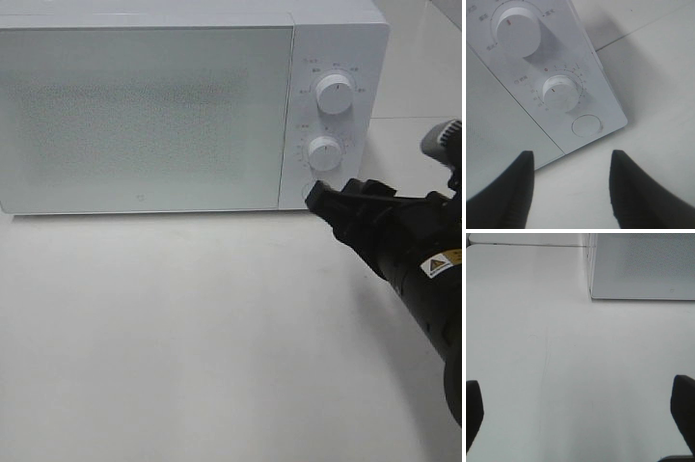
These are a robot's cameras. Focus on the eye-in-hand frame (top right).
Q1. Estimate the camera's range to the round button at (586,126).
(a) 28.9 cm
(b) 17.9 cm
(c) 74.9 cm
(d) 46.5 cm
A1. a

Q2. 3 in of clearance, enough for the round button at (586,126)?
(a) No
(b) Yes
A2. b

